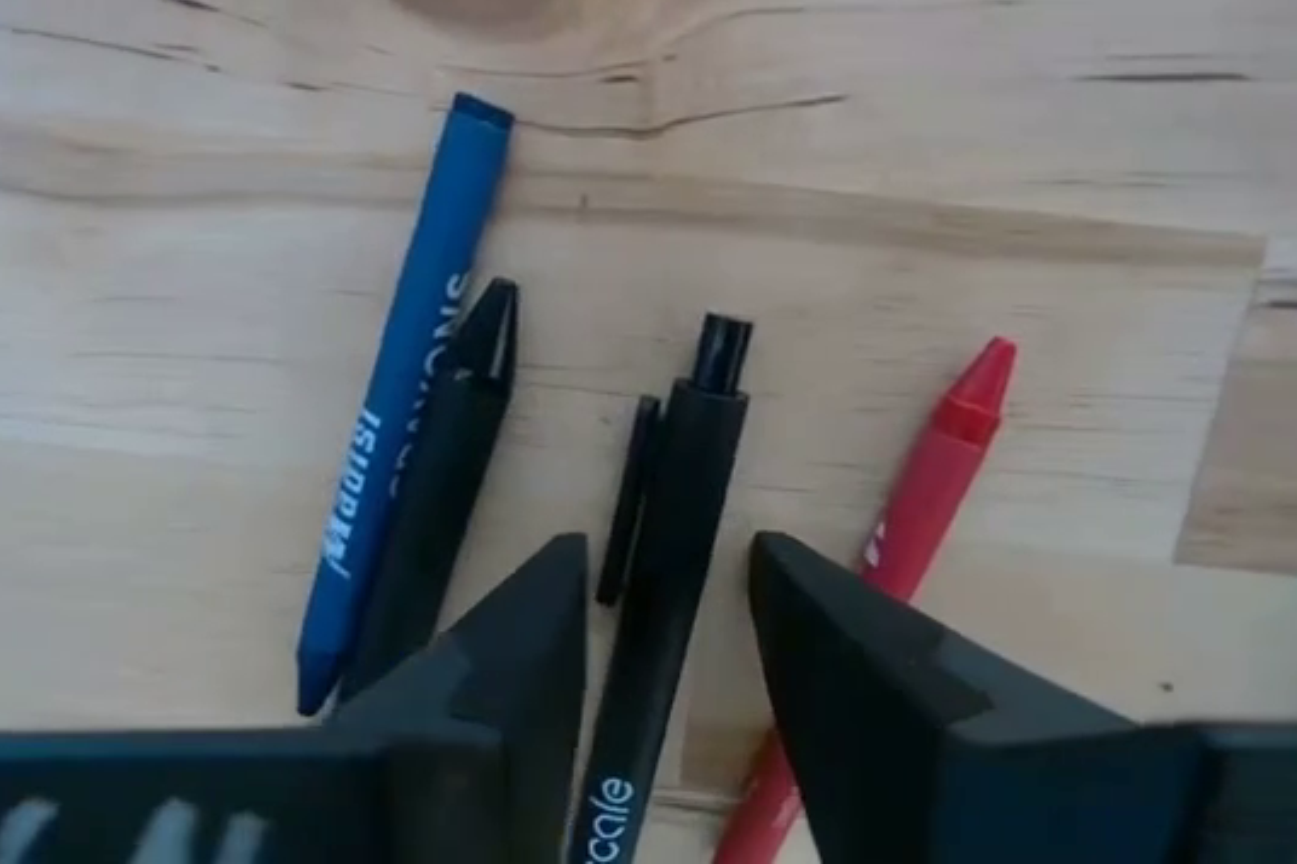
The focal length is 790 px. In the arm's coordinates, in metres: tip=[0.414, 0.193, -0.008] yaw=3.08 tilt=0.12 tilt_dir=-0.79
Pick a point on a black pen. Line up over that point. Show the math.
Black pen: at (671, 574)
Spot straight below the gripper: (682, 565)
Offset right in the picture ≈ -0.002 m
Offset up in the picture ≈ 0.003 m
Picture right, in the arm's axes = (cos(yaw), sin(yaw)) = (cos(3.08), sin(3.08)) = (-0.998, 0.062)
Picture up, in the arm's axes = (-sin(yaw), cos(yaw)) = (-0.062, -0.998)
Move = offset right · picture right + offset up · picture up = -0.002 · (-0.998, 0.062) + 0.003 · (-0.062, -0.998) = (0.002, -0.003) m
Target = tip + move = (0.414, 0.193) + (0.002, -0.003) = (0.416, 0.190) m
Distance to move = √(0.002² + (-0.003)²) = 0.004 m
Lined up before moving (within 0.02 m)? 0.004 < 0.02, so yes
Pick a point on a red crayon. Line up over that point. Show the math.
Red crayon: at (908, 562)
Spot straight below the gripper: (682, 565)
Offset right in the picture ≈ 0.029 m
Offset up in the picture ≈ 0.004 m
Picture right, in the arm's axes = (cos(yaw), sin(yaw)) = (cos(3.08), sin(3.08)) = (-0.998, 0.062)
Picture up, in the arm's axes = (-sin(yaw), cos(yaw)) = (-0.062, -0.998)
Move = offset right · picture right + offset up · picture up = 0.029 · (-0.998, 0.062) + 0.004 · (-0.062, -0.998) = (-0.029, -0.002) m
Target = tip + move = (0.414, 0.193) + (-0.029, -0.002) = (0.385, 0.191) m
Distance to move = √((-0.029)² + (-0.002)²) = 0.029 m
Lined up before moving (within 0.02 m)? 0.029 ≥ 0.02, so no
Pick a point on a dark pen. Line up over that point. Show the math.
Dark pen: at (448, 477)
Spot straight below the gripper: (682, 565)
Offset right in the picture ≈ -0.030 m
Offset up in the picture ≈ 0.015 m
Picture right, in the arm's axes = (cos(yaw), sin(yaw)) = (cos(3.08), sin(3.08)) = (-0.998, 0.062)
Picture up, in the arm's axes = (-sin(yaw), cos(yaw)) = (-0.062, -0.998)
Move = offset right · picture right + offset up · picture up = -0.030 · (-0.998, 0.062) + 0.015 · (-0.062, -0.998) = (0.029, -0.017) m
Target = tip + move = (0.414, 0.193) + (0.029, -0.017) = (0.443, 0.176) m
Distance to move = √(0.029² + (-0.017)²) = 0.034 m
Lined up before moving (within 0.02 m)? 0.034 ≥ 0.02, so no
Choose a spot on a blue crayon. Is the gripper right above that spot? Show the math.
Blue crayon: at (373, 458)
Spot straight below the gripper: (682, 565)
Offset right in the picture ≈ -0.039 m
Offset up in the picture ≈ 0.018 m
Picture right, in the arm's axes = (cos(yaw), sin(yaw)) = (cos(3.08), sin(3.08)) = (-0.998, 0.062)
Picture up, in the arm's axes = (-sin(yaw), cos(yaw)) = (-0.062, -0.998)
Move = offset right · picture right + offset up · picture up = -0.039 · (-0.998, 0.062) + 0.018 · (-0.062, -0.998) = (0.038, -0.020) m
Target = tip + move = (0.414, 0.193) + (0.038, -0.020) = (0.452, 0.173) m
Distance to move = √(0.038² + (-0.020)²) = 0.043 m
Lined up (within 0.02 m)? 0.043 ≥ 0.02, so no
